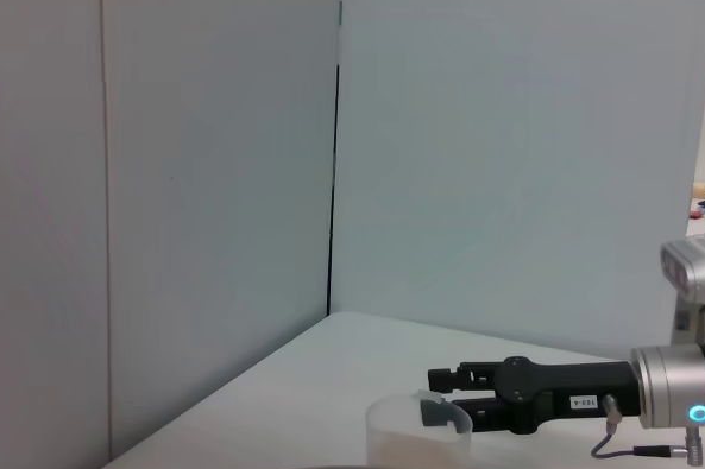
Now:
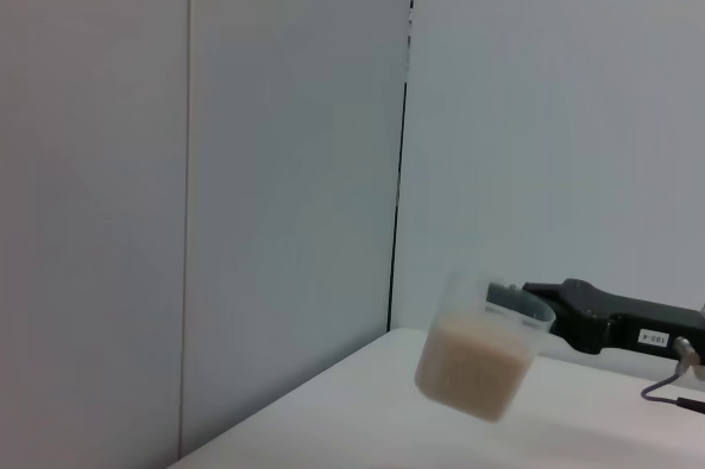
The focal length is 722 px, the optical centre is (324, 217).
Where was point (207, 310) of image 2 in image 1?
[134, 305]
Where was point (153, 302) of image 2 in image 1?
[74, 300]
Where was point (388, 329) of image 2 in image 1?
[327, 313]
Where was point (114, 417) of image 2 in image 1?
[36, 423]
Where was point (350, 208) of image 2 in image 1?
[284, 192]
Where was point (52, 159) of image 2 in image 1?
out of view
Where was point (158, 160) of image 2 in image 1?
[73, 150]
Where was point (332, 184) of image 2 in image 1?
[264, 169]
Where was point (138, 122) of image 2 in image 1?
[48, 110]
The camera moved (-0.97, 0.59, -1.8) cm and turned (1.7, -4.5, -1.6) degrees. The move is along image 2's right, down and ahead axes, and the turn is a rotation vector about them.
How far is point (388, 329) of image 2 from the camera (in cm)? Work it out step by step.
Match in image 1: (327, 313)
Lens distortion: small
Corrected for the turn = (327, 313) rotated by (-1.7, 4.5, 1.6) degrees = (381, 336)
Disparity in x = 381 − 388 = -7 px, too small to triangulate
Estimated depth ≈ 95.6 cm
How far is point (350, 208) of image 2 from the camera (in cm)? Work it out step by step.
Match in image 1: (284, 192)
Lens distortion: small
Corrected for the turn = (284, 192) rotated by (-1.7, 4.5, 1.6) degrees = (341, 213)
Disparity in x = 341 − 350 = -9 px, too small to triangulate
Estimated depth ≈ 81.1 cm
